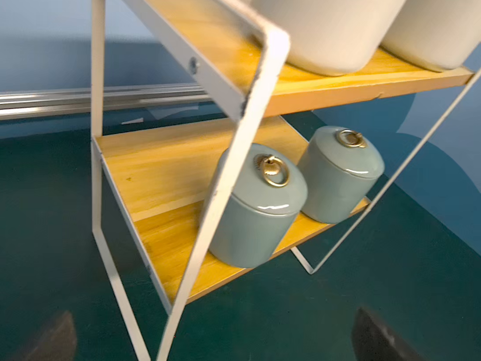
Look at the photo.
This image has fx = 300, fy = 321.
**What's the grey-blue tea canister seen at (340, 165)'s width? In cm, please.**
9.5cm

